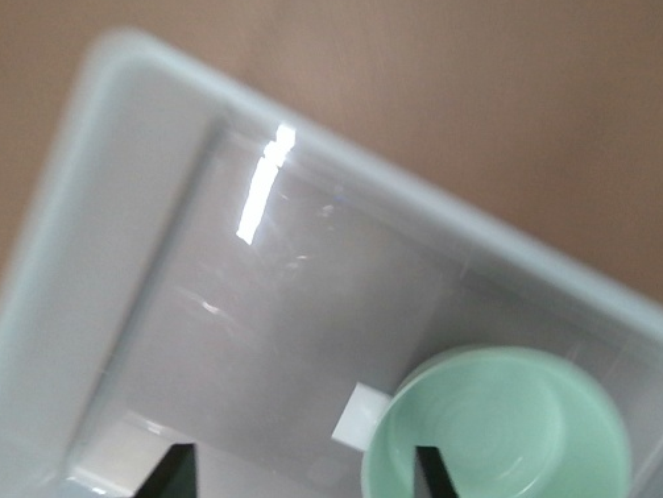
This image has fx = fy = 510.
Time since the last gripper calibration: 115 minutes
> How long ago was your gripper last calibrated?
It was last calibrated 115 minutes ago.
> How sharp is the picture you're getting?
Rather soft and slightly blurry.
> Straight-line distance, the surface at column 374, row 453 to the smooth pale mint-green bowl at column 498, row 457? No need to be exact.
Approximately 0.07 metres
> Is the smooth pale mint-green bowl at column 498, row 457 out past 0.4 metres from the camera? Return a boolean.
False
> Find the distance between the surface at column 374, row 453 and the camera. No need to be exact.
Approximately 0.25 metres
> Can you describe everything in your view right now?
I'm looking down into a clear, greyish bin on a plain brown surface. A pale green round bowl sits inside it, next to a small white patch, and a bright streak of light reflects off the bin. Two dark gripper tips poke in at the bottom edge.
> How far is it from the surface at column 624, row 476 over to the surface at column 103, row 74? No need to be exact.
Approximately 0.32 metres
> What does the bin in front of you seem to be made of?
It looks like it's made of translucent plastic.
